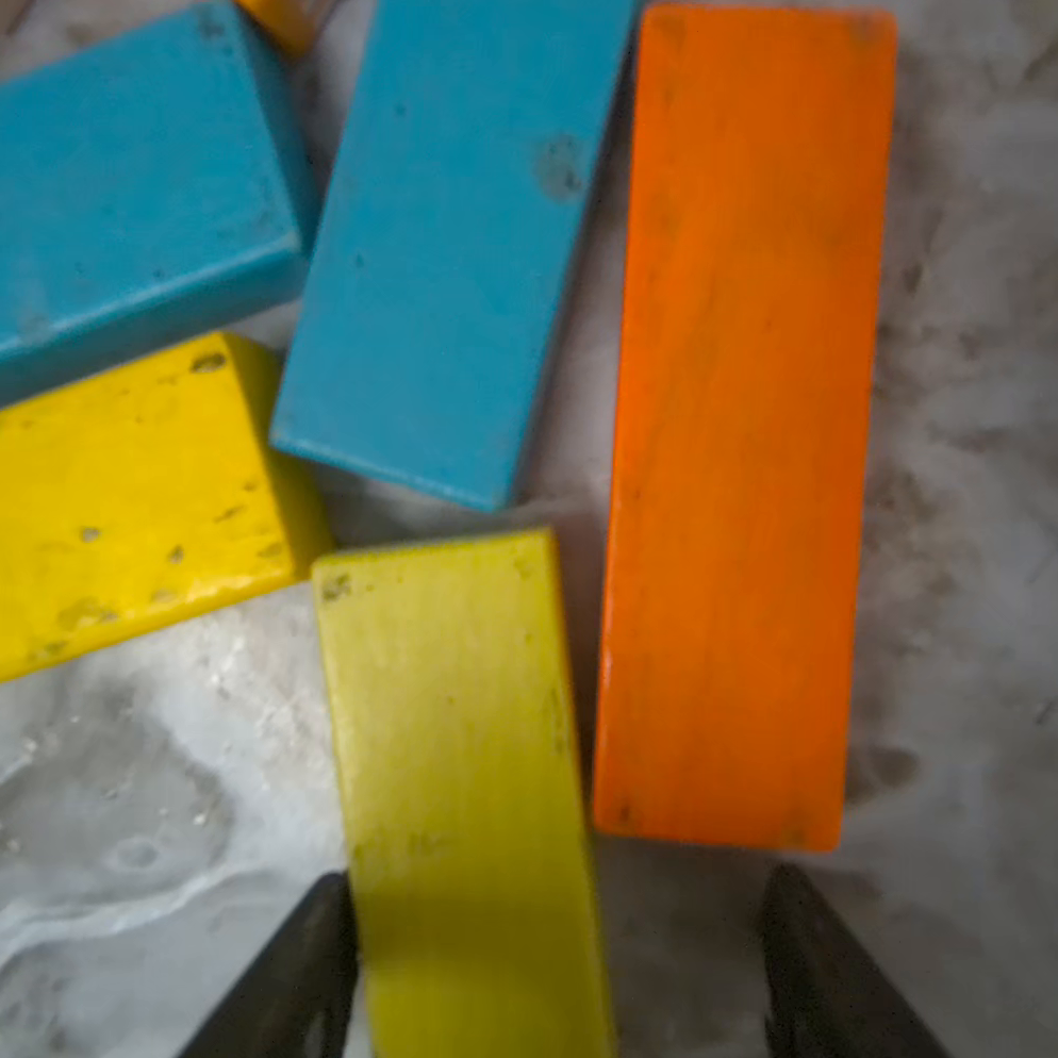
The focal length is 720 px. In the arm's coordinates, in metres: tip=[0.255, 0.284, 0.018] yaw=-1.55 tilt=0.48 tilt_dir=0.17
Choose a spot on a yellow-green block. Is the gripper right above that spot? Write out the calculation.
Yellow-green block: pixel (474, 809)
Spot straight below the gripper: (567, 912)
Offset right in the image ≈ -0.011 m
Offset up in the image ≈ 0.016 m
Image right, in the arm's axes = (cos(yaw), sin(yaw)) = (cos(-1.55), sin(-1.55)) = (0.021, -1.000)
Image up, in the arm's axes = (-sin(yaw), cos(yaw)) = (1.000, 0.021)
Move = offset right × image right + offset up × image up = -0.011 × (0.021, -1.000) + 0.016 × (1.000, 0.021) = (0.016, 0.011) m
New position = tip + move = (0.255, 0.284) + (0.016, 0.011) = (0.271, 0.295) m
Length of the move = √(0.016² + 0.011²) = 0.019 m
Lined up (within 0.02 m)? 0.019 < 0.02, so yes
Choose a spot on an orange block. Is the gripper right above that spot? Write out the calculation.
Orange block: pixel (743, 423)
Spot straight below the gripper: (567, 912)
Offset right in the image ≈ 0.021 m
Offset up in the image ≈ 0.059 m
Image right, in the arm's axes = (cos(yaw), sin(yaw)) = (cos(-1.55), sin(-1.55)) = (0.021, -1.000)
Image up, in the arm's axes = (-sin(yaw), cos(yaw)) = (1.000, 0.021)
Move = offset right × image right + offset up × image up = 0.021 × (0.021, -1.000) + 0.059 × (1.000, 0.021) = (0.059, -0.020) m
New position = tip + move = (0.255, 0.284) + (0.059, -0.020) = (0.314, 0.264) m
Length of the move = √(0.059² + (-0.020)²) = 0.062 m
Lined up (within 0.02 m)? 0.062 ≥ 0.02, so no
